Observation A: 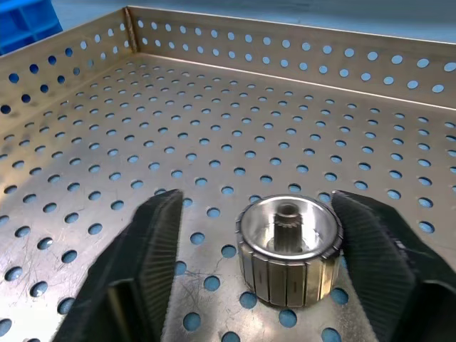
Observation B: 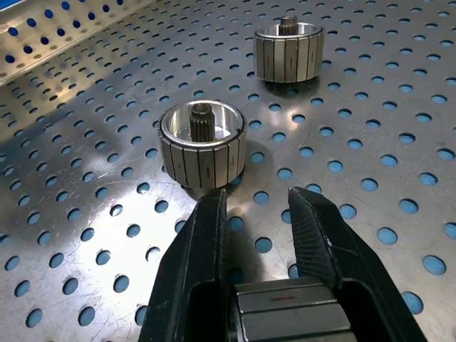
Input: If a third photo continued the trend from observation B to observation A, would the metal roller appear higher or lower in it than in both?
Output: Lower
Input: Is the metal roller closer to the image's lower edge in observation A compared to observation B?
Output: Yes
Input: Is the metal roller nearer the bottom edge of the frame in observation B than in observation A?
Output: No
